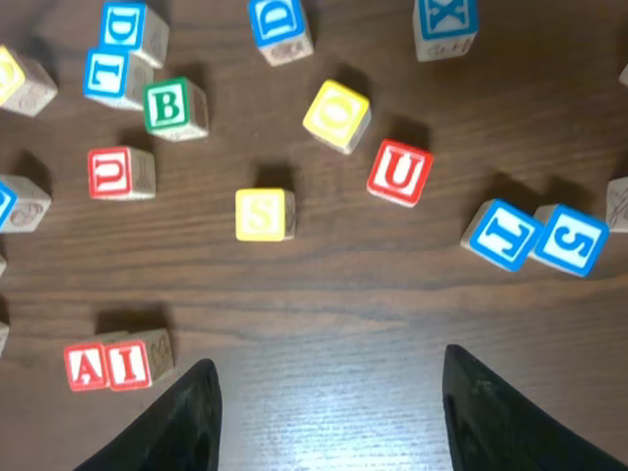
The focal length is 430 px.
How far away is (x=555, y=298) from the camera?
0.834 ft

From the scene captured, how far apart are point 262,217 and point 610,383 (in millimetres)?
230

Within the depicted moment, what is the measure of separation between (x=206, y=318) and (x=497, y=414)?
0.25m

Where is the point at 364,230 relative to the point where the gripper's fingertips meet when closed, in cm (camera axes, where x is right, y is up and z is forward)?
(3.2, 3.7, 17.9)

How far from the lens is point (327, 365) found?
0.28 metres

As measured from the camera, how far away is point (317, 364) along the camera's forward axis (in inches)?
11.07

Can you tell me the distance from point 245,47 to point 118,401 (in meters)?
0.27

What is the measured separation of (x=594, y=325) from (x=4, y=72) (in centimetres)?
41.2

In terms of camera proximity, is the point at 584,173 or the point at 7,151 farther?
the point at 7,151

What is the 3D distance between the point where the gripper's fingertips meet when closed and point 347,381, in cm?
19.4

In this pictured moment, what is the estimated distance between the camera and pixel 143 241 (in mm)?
302

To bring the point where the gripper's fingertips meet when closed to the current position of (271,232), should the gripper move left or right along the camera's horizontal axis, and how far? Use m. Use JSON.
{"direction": "left", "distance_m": 0.026}

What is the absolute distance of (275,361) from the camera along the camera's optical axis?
28.6 cm

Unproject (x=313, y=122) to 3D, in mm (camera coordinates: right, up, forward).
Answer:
(0, 66, 248)

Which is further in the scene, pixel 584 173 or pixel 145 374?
pixel 145 374

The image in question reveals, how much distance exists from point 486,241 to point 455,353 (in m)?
0.16

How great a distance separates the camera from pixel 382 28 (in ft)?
0.88

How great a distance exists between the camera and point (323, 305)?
280 mm

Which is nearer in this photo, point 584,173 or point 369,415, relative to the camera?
point 584,173

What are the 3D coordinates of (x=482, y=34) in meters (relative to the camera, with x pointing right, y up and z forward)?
(0.104, 0.124, 0.259)

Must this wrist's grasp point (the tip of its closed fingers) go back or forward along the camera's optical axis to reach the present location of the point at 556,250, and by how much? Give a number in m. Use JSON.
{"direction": "forward", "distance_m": 0.129}

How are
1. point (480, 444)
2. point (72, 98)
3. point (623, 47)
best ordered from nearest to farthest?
point (480, 444)
point (623, 47)
point (72, 98)

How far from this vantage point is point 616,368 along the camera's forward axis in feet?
0.82

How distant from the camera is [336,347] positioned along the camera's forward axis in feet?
0.91

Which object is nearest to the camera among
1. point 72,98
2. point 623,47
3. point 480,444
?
point 480,444

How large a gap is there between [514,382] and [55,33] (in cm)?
39.9

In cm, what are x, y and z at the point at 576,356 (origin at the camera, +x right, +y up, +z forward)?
(15.8, -7.3, 25.3)
